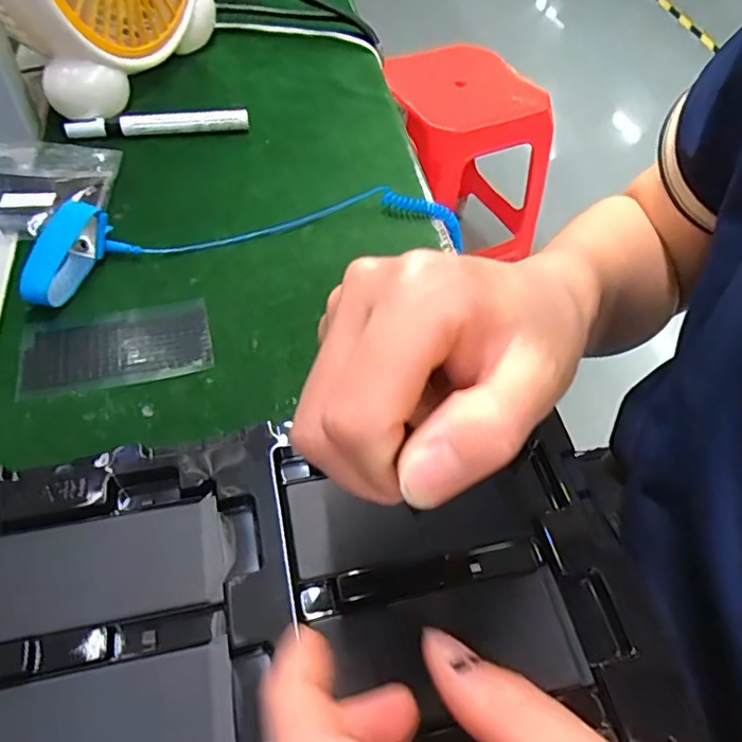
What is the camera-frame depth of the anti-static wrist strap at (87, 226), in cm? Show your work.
Opposite edges: (19, 276), (455, 215)
Actual size across the line of sight ≈ 30.7 cm
Size in the image = √((455 − 19)² + (276 − 215)²) = 440 px
Focal length ≈ 610 px
Depth = focal length × actual size ÷ size in the image = 610 × 30.7 ÷ 440 = 42.6 cm
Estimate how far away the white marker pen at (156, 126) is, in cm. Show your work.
Opposite edges: (63, 129), (248, 120)
Actual size across the line of sight ≈ 15.0 cm
Size in the image = √((248 − 63)² + (129 − 120)²) = 185 px
Depth = focal length × actual size ÷ size in the image = 610 × 15.0 ÷ 185 = 49.5 cm
